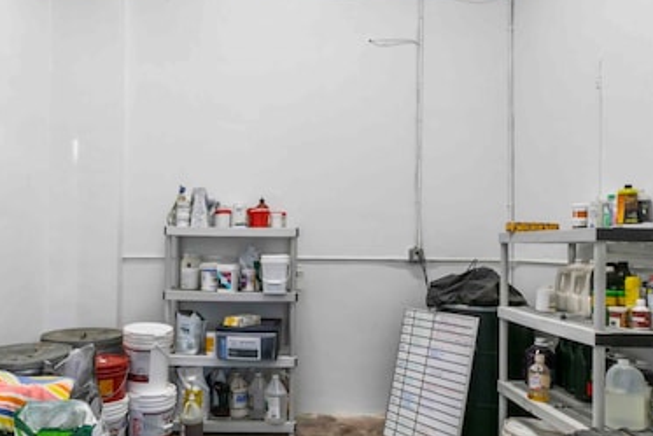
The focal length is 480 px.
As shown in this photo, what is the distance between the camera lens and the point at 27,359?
1.98 meters

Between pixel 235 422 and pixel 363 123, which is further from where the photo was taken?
pixel 363 123

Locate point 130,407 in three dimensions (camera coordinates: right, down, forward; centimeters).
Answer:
(-106, 102, 241)

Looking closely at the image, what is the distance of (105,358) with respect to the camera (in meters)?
2.35

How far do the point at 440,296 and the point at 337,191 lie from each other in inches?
37.1

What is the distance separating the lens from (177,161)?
317 cm

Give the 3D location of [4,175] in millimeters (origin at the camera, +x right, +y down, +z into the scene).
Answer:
(-1816, -238, 2484)

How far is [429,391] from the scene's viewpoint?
110 inches

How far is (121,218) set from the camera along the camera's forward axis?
3.08 metres

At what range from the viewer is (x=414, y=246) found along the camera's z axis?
331cm

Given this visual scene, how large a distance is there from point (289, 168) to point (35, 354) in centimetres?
189

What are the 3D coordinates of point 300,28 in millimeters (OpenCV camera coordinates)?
(-204, -1272, 3318)

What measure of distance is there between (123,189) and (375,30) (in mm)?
2010

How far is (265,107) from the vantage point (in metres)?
3.26

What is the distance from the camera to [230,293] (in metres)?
2.80

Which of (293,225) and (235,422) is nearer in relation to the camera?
(235,422)

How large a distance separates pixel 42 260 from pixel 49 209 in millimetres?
342

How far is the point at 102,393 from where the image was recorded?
2.29 metres

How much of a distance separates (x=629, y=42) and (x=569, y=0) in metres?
0.60

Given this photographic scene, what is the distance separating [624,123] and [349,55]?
5.41ft
